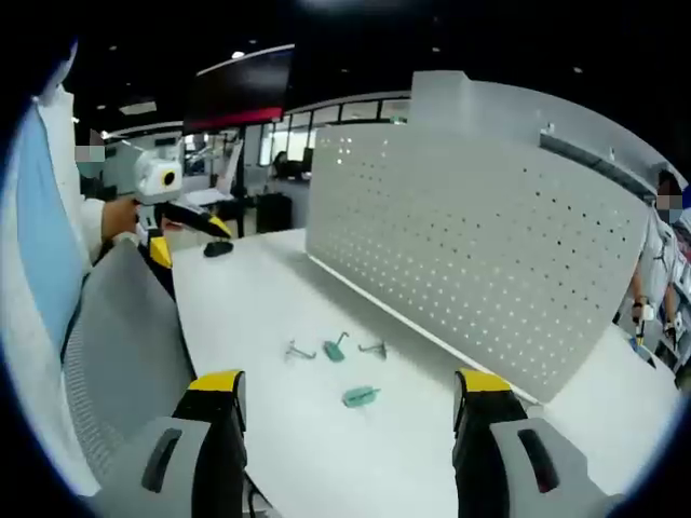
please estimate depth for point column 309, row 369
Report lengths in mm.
I'd say 317 mm.

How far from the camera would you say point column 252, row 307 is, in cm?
Its depth is about 43 cm.

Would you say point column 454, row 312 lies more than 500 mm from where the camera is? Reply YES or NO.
NO.

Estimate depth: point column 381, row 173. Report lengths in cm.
That's 42 cm.

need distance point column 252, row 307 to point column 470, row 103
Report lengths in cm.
The distance is about 308 cm.

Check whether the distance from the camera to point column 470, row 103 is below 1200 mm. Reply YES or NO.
NO.

